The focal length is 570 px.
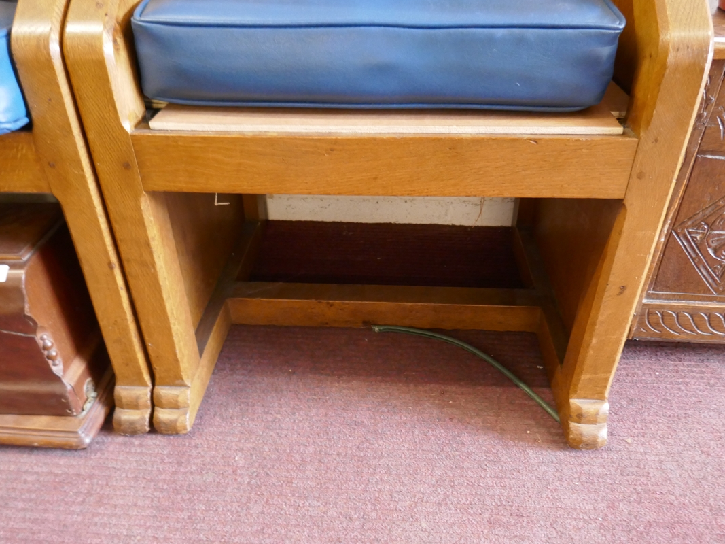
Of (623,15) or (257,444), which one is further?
(257,444)

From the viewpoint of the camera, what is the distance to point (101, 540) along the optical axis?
0.77m

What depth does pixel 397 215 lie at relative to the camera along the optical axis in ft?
4.84

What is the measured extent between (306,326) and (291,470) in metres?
0.34

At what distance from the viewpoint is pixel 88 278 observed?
791mm

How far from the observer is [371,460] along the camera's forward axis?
87cm

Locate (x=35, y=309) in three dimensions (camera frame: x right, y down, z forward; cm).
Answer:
(-45, 5, 79)

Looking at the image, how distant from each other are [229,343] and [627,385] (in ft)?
2.39

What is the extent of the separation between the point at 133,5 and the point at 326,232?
2.64 feet

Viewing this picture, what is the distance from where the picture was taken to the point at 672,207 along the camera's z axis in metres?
0.85

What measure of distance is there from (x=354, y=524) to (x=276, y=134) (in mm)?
525

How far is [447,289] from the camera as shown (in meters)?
1.11

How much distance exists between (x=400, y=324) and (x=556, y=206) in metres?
0.38

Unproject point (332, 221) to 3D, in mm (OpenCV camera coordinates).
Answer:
(-78, -132, 1491)

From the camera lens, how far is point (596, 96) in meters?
0.66

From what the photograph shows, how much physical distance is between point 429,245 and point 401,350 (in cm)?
39

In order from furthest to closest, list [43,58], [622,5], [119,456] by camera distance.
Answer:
[119,456], [622,5], [43,58]

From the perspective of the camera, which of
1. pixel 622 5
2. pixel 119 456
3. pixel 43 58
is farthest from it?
pixel 119 456

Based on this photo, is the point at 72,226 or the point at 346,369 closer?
the point at 72,226

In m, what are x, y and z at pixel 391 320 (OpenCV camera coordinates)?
(0.06, 0.09, 1.11)

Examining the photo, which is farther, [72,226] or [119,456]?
[119,456]

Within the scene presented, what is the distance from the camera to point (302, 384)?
1.00 m

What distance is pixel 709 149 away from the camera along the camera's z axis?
797 mm
